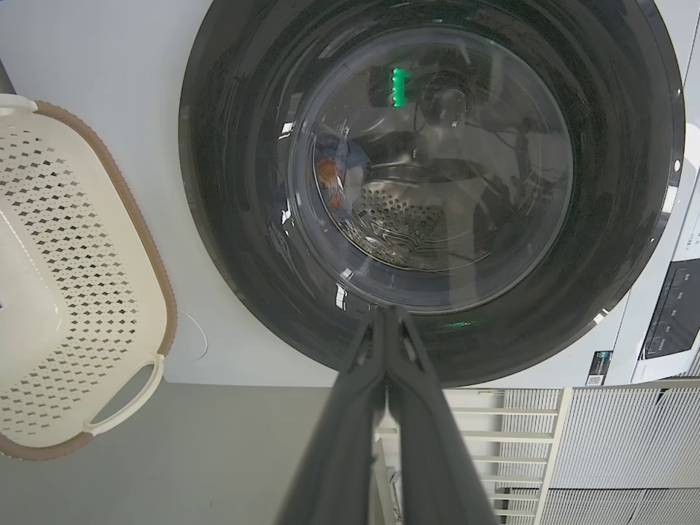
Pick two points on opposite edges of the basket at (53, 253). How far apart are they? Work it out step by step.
Real size ≈ 30.6 cm
Opposite edges: (53, 106), (53, 458)
Size in the image = 458 - 106 = 352 px
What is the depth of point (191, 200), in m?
0.355
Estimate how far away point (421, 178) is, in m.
0.385
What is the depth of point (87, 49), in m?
0.333
